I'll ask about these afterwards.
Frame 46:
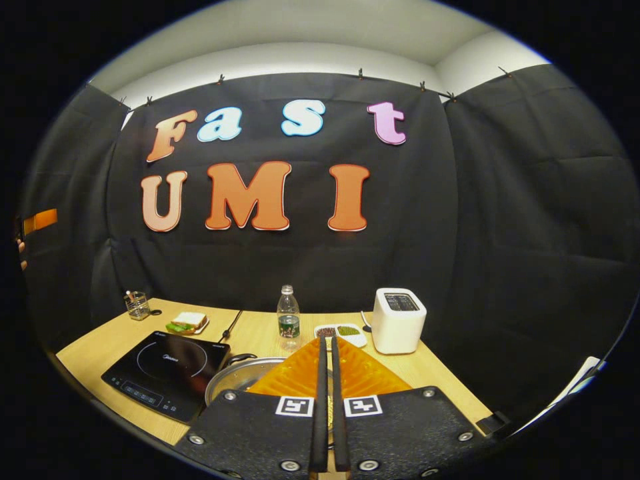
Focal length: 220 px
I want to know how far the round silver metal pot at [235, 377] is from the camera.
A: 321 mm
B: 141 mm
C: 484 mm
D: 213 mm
A
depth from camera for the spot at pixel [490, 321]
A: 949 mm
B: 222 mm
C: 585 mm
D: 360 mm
C
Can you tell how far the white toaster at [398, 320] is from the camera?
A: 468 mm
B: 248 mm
A
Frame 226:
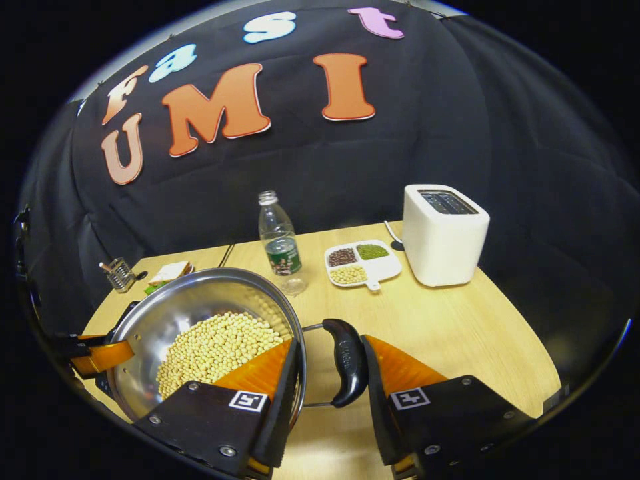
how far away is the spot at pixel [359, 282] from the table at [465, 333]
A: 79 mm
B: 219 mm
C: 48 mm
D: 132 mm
B
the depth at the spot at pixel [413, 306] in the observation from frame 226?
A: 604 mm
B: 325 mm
B
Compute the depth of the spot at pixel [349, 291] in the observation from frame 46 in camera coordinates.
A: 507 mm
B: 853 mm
B
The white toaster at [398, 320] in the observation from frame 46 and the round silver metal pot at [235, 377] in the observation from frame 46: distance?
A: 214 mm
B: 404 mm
B
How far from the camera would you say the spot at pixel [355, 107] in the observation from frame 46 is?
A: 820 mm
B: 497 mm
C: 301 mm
A
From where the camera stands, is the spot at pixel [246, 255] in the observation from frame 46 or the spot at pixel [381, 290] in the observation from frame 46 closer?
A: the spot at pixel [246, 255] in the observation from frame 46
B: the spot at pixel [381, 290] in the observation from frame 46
B
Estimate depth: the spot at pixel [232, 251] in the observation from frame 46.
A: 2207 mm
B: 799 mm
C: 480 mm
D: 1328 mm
B
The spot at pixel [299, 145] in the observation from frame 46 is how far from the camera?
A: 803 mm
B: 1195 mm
A
